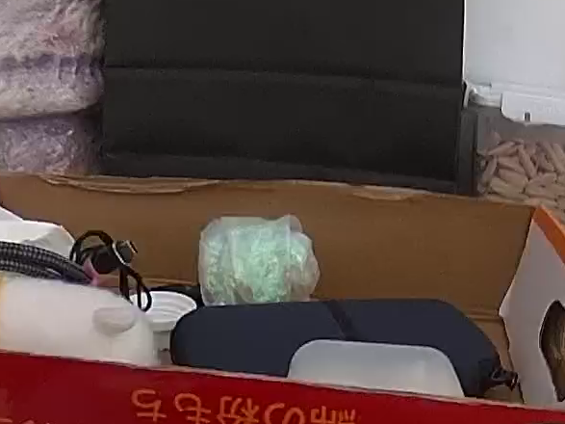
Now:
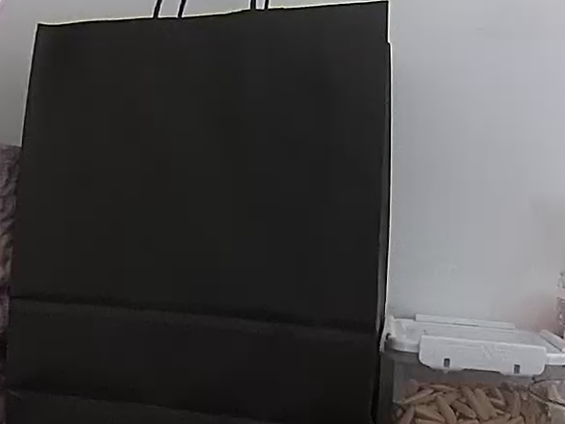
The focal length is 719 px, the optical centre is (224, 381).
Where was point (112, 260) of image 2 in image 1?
[205, 26]
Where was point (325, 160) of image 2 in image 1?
out of view
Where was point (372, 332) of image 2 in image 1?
[456, 87]
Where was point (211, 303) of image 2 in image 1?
[303, 61]
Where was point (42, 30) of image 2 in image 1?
out of view
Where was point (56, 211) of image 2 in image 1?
out of view
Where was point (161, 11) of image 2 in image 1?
out of view
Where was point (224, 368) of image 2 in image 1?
[318, 121]
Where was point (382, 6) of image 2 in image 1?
out of view
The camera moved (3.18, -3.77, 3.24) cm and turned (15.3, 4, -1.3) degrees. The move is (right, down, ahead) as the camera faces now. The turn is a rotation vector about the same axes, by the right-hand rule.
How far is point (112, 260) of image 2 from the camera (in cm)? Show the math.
In image 1: (205, 26)
Lens distortion: too large to triangulate
Depth ≈ 46.6 cm
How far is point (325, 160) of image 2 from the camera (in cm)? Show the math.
In image 1: out of view, so can't triangulate
Depth ≈ 40.9 cm
